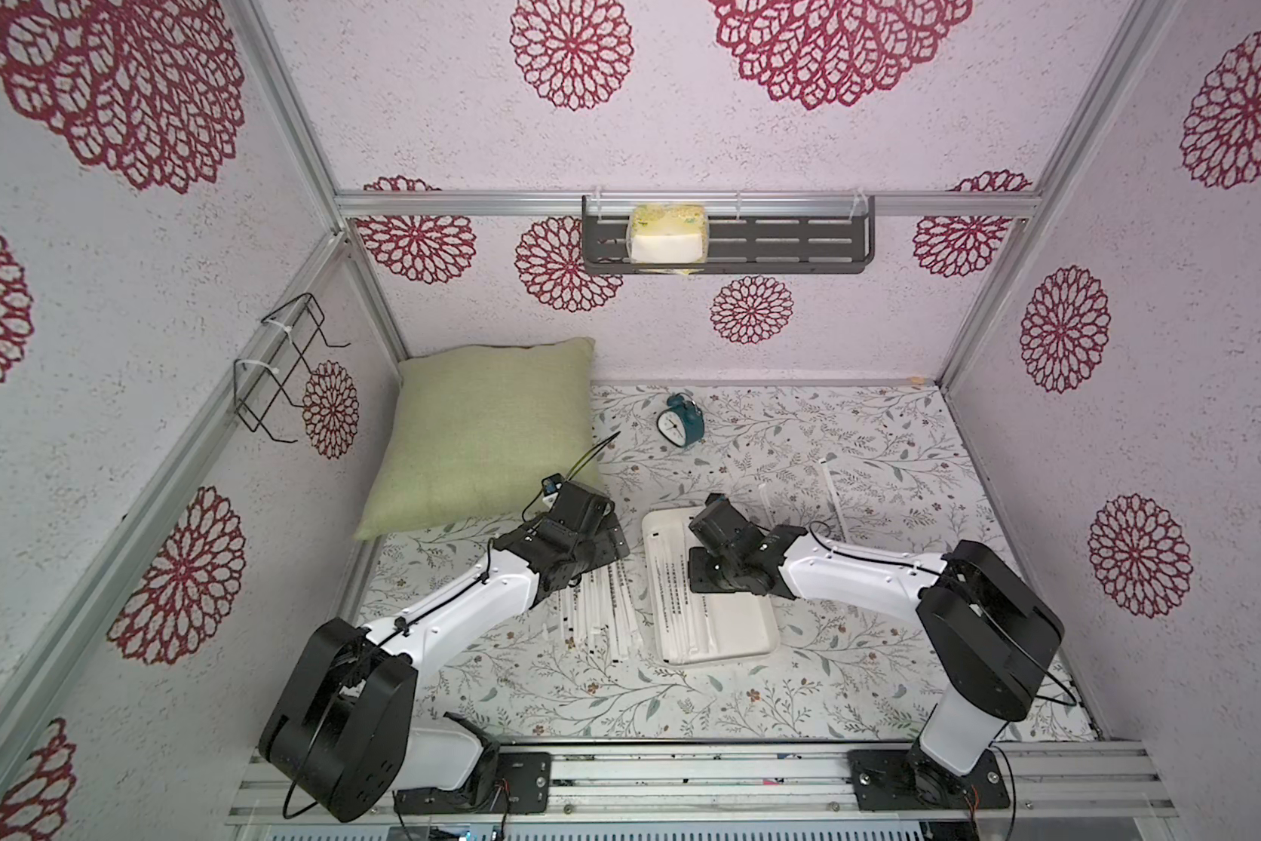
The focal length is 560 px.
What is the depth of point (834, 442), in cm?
114.1
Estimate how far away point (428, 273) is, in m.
1.067
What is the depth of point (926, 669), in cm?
85.5
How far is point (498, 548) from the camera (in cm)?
61.3
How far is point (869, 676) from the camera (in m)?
0.848
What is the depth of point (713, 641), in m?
0.856
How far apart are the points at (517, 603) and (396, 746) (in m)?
0.168
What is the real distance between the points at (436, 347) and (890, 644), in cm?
103.9
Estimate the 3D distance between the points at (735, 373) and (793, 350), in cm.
13.7
